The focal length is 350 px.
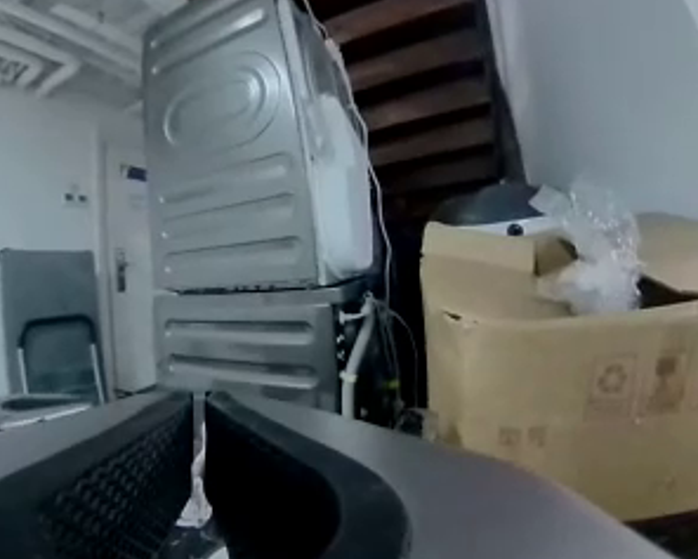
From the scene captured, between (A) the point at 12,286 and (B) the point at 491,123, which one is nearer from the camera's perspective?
(A) the point at 12,286

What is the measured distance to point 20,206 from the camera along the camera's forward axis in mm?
1486

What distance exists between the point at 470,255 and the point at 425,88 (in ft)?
4.80

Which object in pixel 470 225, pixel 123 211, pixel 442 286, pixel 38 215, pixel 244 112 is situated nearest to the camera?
pixel 442 286

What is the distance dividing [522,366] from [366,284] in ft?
1.83

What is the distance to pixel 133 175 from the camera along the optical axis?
92.50 inches

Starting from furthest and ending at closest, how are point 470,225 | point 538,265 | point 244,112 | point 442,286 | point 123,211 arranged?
point 123,211, point 470,225, point 538,265, point 244,112, point 442,286

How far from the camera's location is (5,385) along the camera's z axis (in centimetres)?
138.2

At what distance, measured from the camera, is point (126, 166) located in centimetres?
228.4

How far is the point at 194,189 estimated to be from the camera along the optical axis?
804 millimetres

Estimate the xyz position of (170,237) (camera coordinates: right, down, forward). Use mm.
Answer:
(-450, -101, 833)

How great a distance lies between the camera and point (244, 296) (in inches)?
31.08

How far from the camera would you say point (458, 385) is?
43.2cm

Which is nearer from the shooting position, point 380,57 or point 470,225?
point 470,225

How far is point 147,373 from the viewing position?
2.40 meters

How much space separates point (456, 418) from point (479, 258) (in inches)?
19.19

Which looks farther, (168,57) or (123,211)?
(123,211)

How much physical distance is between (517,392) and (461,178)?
2.21 m

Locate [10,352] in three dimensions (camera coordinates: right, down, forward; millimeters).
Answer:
(-1681, 483, 1311)

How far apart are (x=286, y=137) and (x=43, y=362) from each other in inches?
73.17

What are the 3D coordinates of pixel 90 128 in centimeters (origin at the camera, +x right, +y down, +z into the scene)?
(-183.1, -108.7, 196.4)

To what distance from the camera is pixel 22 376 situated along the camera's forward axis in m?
1.35

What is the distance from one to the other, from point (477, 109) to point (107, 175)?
2.53 meters
